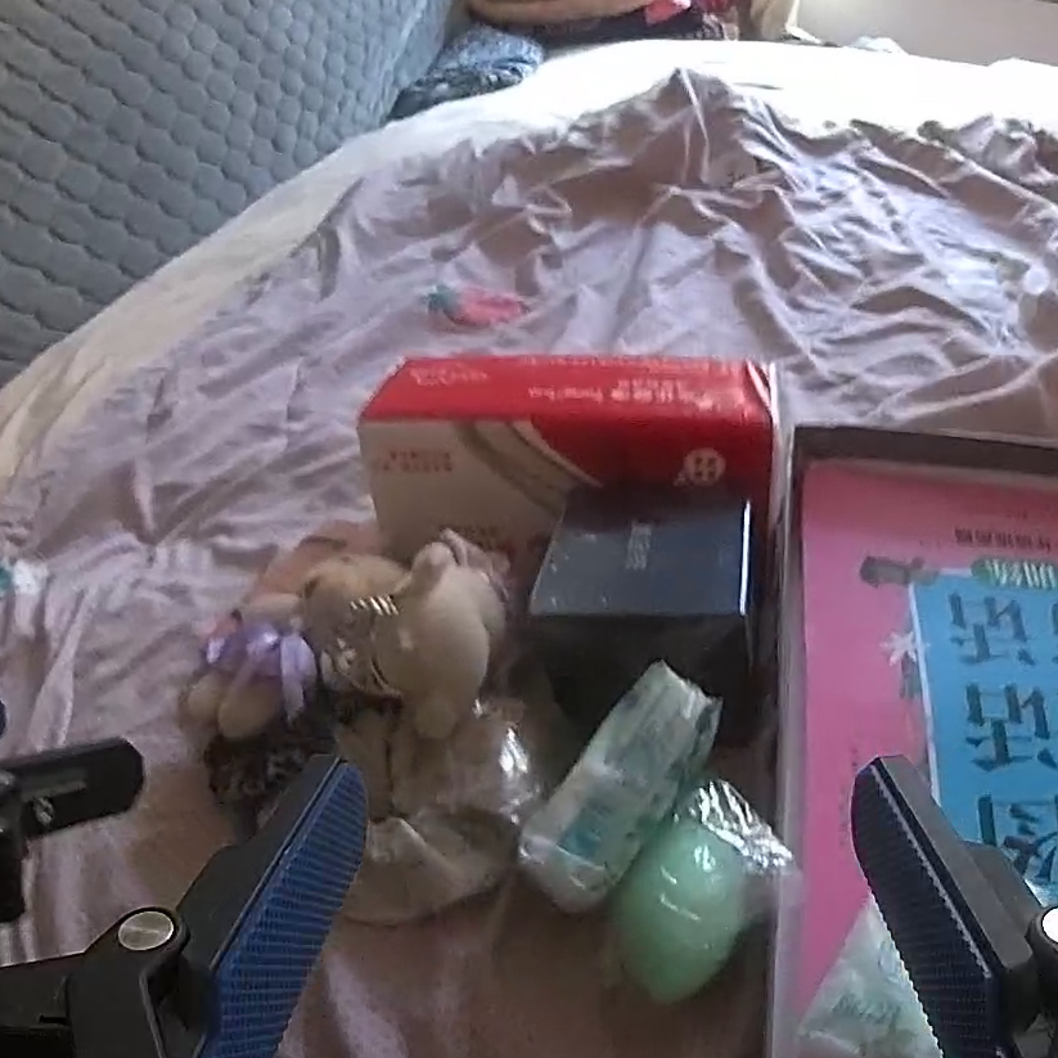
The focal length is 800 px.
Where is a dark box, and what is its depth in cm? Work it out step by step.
Location: (648, 572)
Edges: (530, 615), (751, 615)
Apparent size = 751 - 530 = 221 px
Actual size ≈ 7.4 cm
Depth = focal length · actual size / apparent size = 800 · 7.4 / 221 = 26.8 cm
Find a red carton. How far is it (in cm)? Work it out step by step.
Location: (477, 445)
Edges: (365, 465), (775, 465)
Apparent size = 775 - 365 = 410 px
Actual size ≈ 17.4 cm
Depth = focal length · actual size / apparent size = 800 · 17.4 / 410 = 34.0 cm
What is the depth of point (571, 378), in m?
0.338
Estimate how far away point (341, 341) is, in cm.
53.9
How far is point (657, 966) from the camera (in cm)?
20.1
